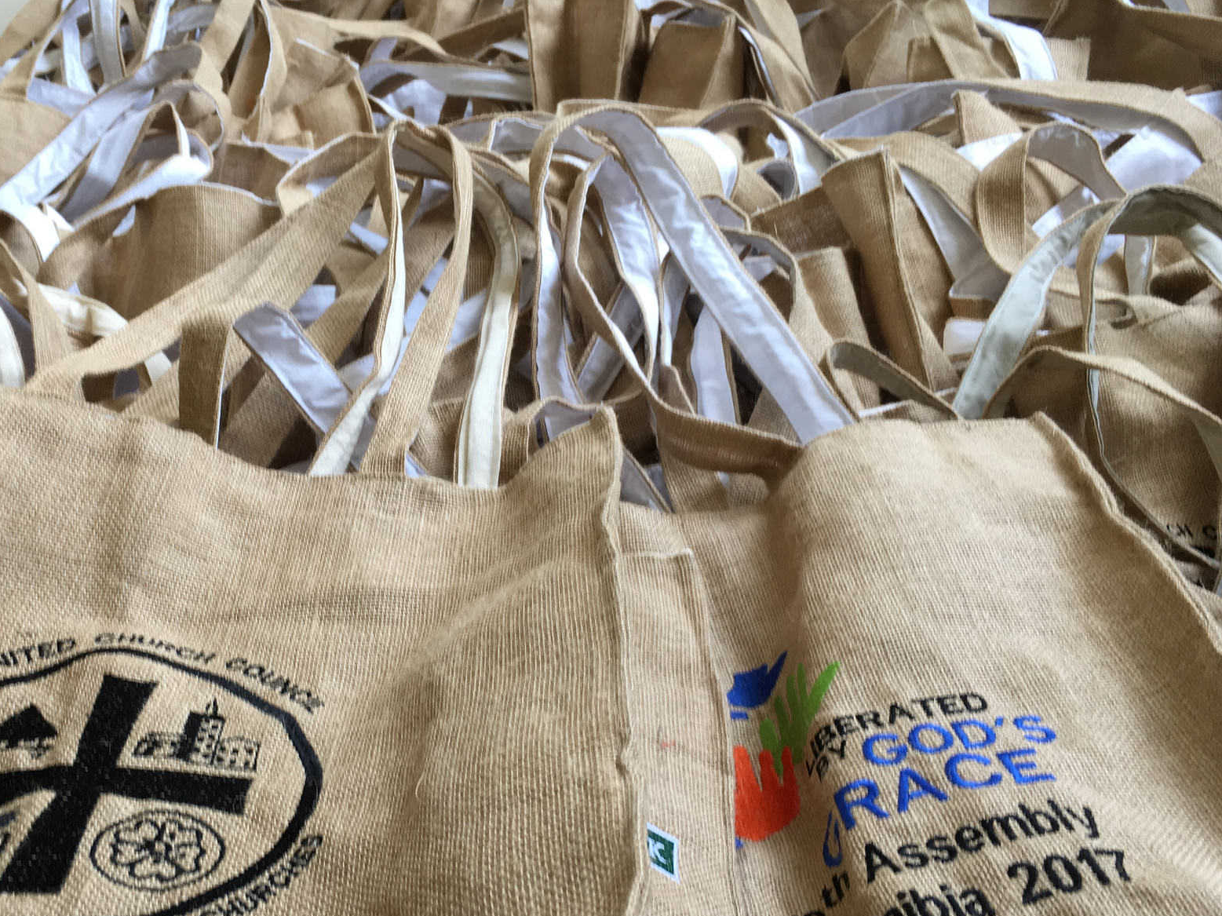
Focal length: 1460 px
Okay, the tan bag handle at x=224, y=286 versus the church building illustration at x=202, y=744: which one's closer to the camera?
church building illustration

Distance of the green logo shape at x=795, y=712 relative to the church building illustration at x=202, y=744? [centimetres] Roughly is fine.
23

Does the white bag handle at x=697, y=268 or the black cross emblem at x=83, y=793 sit farther from the camera?
white bag handle

how far away is the green logo shape at x=795, y=712 from the camera in this shot
[centimetres] Roughly is fine.
57

If you measured straight from the white bag handle at x=697, y=268 to the spot at x=961, y=526 with a ruler, what would you get? [centimetres] Roughly is fine.
24

Let me know the depth of the spot at x=961, y=526. [centimetres] Roughly is fine.
59

What's the depth to the spot at x=575, y=652? [centimetres] Roughly is fine.
51

39 centimeters: is the spot at x=607, y=662 farther than that from the camera? Answer yes or no.
Yes

